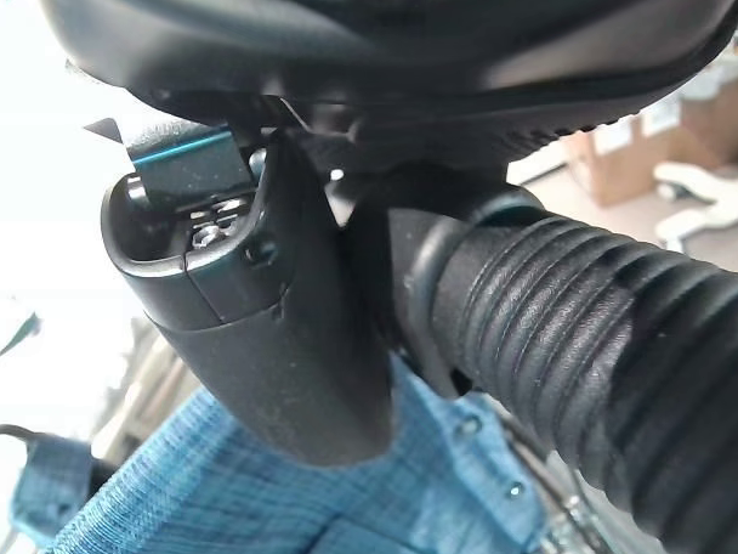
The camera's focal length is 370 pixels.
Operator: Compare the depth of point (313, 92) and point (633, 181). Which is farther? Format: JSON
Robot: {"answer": "point (633, 181)"}
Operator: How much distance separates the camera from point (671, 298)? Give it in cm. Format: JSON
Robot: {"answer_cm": 6.2}
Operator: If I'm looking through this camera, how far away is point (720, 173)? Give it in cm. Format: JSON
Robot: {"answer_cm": 92.8}
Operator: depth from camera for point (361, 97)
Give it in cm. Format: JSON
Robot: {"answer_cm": 5.5}
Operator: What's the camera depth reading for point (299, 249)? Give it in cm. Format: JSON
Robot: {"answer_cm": 6.1}
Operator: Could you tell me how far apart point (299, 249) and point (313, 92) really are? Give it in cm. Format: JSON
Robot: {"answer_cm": 2.3}
